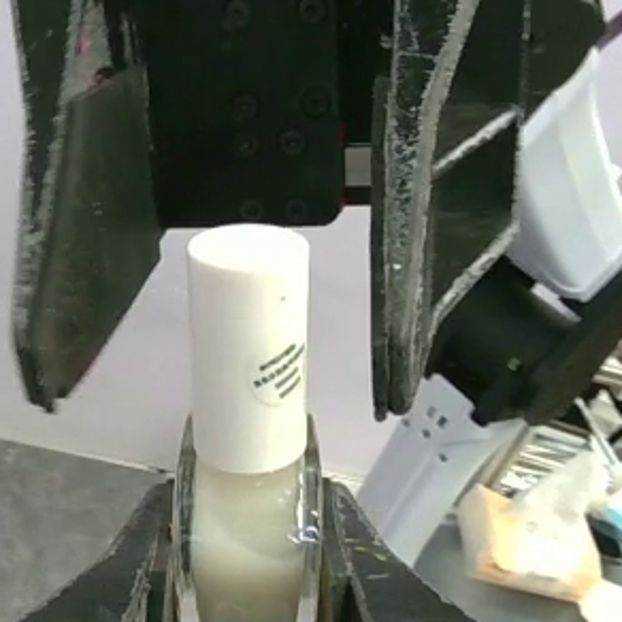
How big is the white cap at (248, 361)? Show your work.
Physical span ≈ 3.1 cm
Endpoints: (248, 224), (248, 473)
Apparent span = 473 - 224 = 249 px
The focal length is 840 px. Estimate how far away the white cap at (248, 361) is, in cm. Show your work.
Depth = focal length · physical span / apparent span = 840 · 3.1 / 249 = 10.5 cm
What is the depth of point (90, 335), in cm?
14.1
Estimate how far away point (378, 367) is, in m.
0.116
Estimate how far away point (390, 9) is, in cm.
16.8
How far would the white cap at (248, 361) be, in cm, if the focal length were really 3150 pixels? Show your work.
Depth = focal length · physical span / apparent span = 3150 · 3.1 / 249 = 39.2 cm
